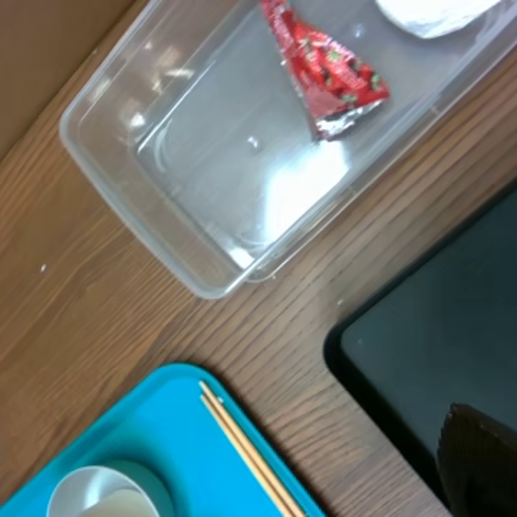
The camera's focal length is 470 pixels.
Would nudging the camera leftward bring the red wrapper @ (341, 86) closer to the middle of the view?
no
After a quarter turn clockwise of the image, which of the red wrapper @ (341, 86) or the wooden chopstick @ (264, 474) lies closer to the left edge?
the wooden chopstick
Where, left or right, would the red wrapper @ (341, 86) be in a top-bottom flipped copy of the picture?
right
